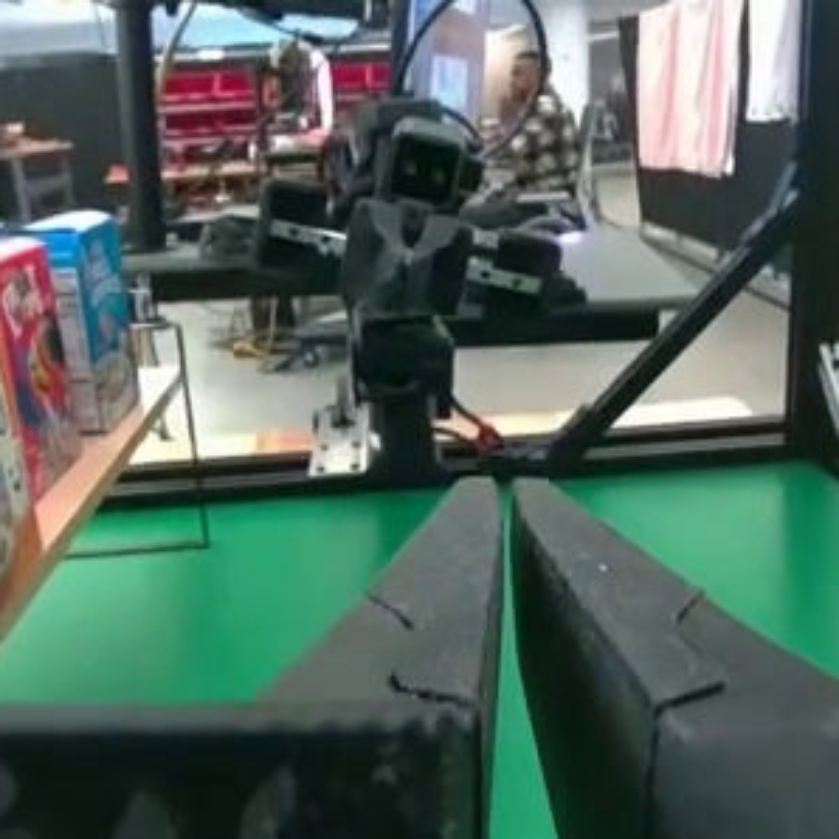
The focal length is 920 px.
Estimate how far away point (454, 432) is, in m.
0.859
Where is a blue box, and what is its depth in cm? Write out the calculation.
Pixel: (80, 235)
Opposite edges: (68, 212), (120, 417)
Size in the image = sqrt((120 - 68)**2 + (417 - 212)**2) = 211 px
Real size ~ 12.6 cm
Distance from the camera = focal length * real size / size in the image = 920 * 12.6 / 211 = 54.9 cm
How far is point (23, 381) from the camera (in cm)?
44.5
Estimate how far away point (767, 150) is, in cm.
499.8
